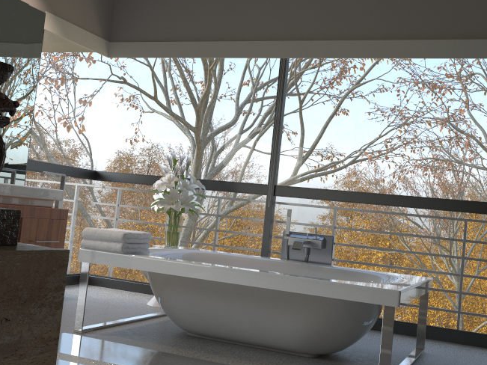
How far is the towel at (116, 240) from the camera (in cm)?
411.6
